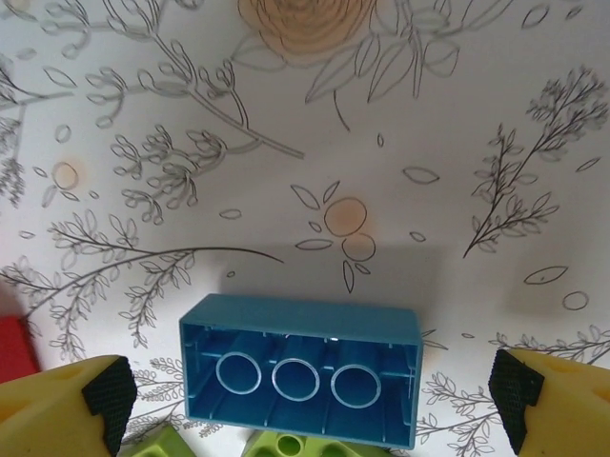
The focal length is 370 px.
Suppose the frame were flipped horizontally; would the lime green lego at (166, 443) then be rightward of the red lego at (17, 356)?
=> no
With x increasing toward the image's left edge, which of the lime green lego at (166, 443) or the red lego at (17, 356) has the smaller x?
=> the lime green lego
